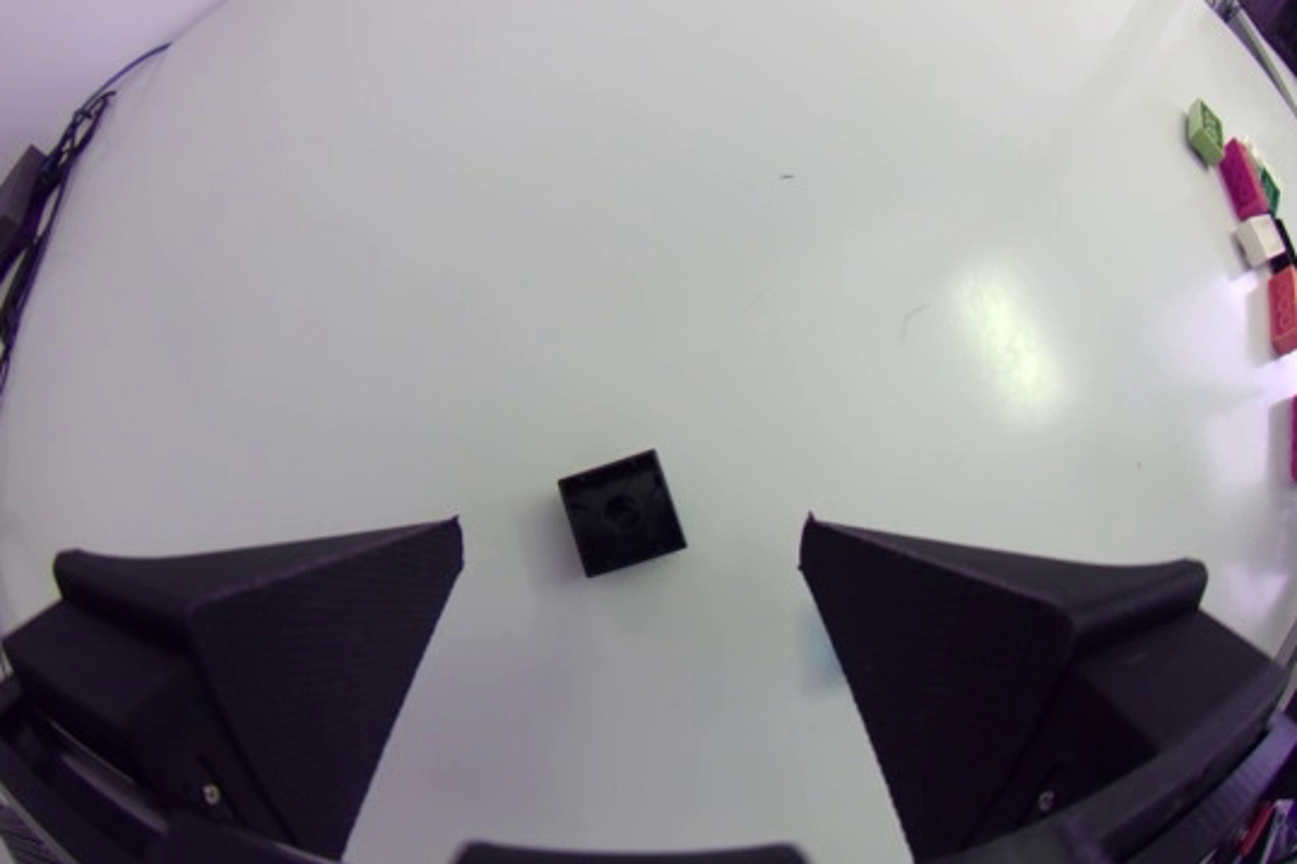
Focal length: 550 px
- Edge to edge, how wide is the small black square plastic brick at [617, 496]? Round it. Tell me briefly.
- Somewhere near 3 centimeters.
